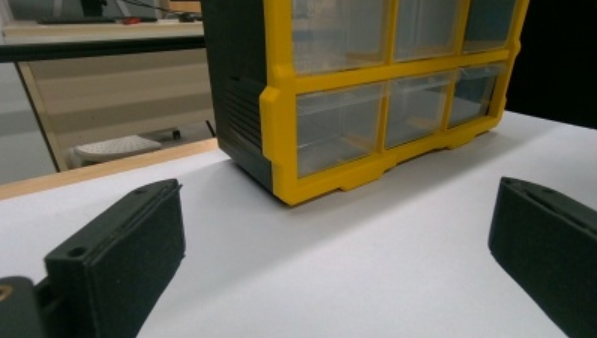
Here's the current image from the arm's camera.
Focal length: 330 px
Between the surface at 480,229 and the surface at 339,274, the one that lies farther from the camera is the surface at 480,229.
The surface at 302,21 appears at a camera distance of 25.3 cm.
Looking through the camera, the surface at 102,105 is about 131.6 cm away.
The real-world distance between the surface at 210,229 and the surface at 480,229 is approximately 23.5 cm.
